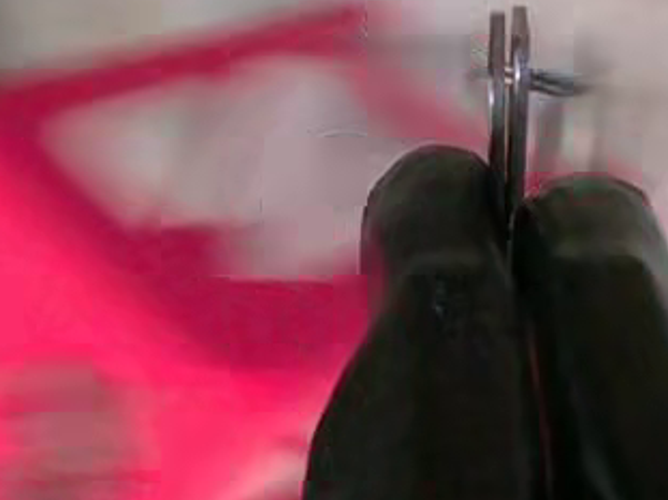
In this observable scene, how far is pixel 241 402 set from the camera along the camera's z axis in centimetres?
39.3

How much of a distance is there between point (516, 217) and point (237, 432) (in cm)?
32.3

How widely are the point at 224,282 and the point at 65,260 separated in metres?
0.072

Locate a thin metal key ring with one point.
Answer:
(505, 82)

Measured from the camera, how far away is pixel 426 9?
784 mm

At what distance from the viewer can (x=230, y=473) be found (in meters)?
0.410

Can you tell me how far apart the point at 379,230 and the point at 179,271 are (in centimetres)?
33.9

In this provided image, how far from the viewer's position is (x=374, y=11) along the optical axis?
0.809 metres

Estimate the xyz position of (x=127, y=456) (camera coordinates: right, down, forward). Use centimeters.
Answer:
(-9.7, 9.8, 44.2)

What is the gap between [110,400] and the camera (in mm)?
435

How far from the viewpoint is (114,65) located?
1.728ft

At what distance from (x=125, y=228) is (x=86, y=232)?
0.017m

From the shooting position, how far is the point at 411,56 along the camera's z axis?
0.801m

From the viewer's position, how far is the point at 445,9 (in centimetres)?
77.4

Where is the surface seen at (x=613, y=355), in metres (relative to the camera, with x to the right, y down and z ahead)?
(0.020, 0.008, 0.063)
